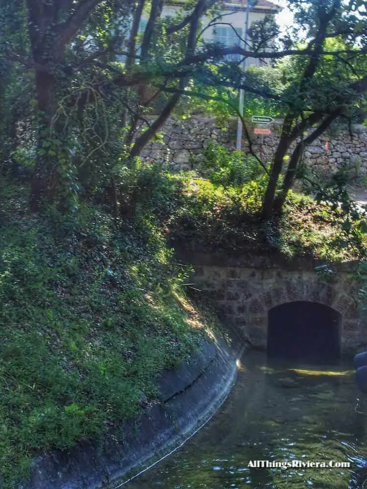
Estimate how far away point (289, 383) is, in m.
10.906
